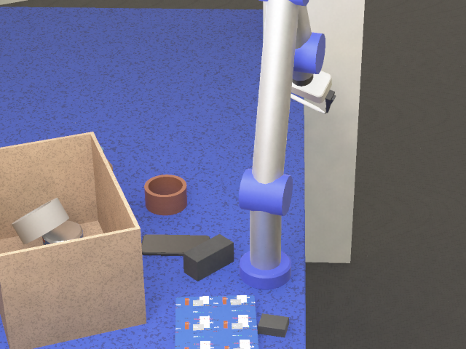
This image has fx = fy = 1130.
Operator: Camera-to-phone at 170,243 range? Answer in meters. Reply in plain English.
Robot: Its depth is about 2.37 metres.
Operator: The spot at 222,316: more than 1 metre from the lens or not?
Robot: Yes
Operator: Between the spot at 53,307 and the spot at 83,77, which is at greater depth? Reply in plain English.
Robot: The spot at 83,77 is further.
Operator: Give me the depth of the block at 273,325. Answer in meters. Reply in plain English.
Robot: Around 2.12 metres.
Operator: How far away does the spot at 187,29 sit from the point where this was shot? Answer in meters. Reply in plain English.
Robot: It's 3.31 metres away.
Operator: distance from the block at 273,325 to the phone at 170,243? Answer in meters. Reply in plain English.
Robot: The distance is about 0.35 metres.
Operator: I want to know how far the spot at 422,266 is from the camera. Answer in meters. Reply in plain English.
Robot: The camera is 3.61 metres from the spot at 422,266.
